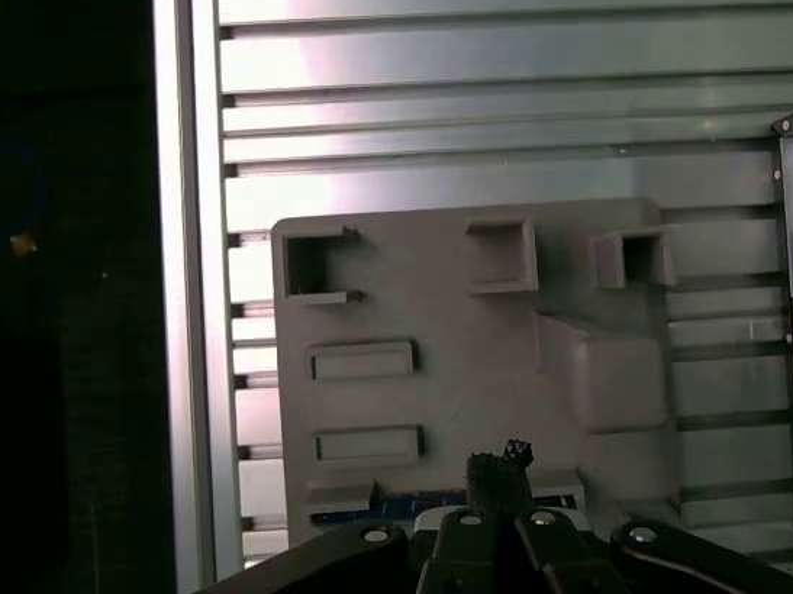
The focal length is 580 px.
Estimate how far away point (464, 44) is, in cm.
33.0
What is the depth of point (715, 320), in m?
0.329
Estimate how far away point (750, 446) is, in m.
0.326
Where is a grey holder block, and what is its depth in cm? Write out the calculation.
Pixel: (647, 267)
Edges: (591, 261), (671, 255)
Span in pixels = √((671 - 591)² + (261 - 255)²) = 80 px
Real span ≈ 4.4 cm
Depth = focal length · real span / span in pixels = 580 · 4.4 / 80 = 31.9 cm
